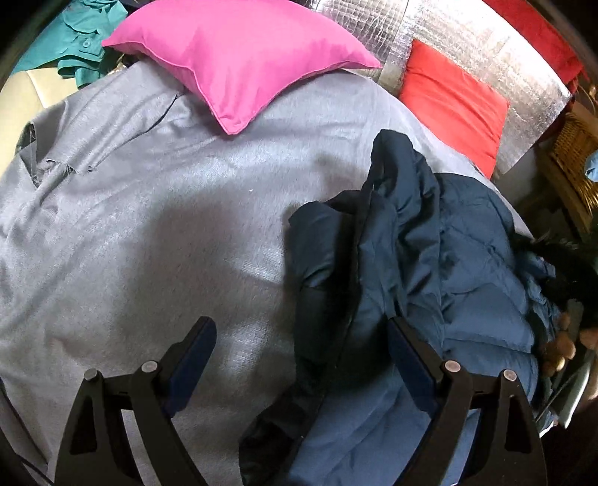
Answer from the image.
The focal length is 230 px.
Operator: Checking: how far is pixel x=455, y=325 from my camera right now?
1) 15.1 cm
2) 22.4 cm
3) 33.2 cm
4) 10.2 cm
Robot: 1)
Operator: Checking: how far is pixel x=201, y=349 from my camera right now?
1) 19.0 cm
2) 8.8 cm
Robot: 2)
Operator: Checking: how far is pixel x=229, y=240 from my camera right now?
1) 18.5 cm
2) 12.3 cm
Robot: 1)
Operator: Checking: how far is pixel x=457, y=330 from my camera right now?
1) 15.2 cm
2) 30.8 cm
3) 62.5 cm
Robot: 1)
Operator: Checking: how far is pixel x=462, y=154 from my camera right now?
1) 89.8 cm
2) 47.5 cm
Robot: 2)
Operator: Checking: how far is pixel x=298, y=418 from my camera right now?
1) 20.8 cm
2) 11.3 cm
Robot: 2)
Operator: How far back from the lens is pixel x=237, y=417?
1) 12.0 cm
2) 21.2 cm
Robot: 1)
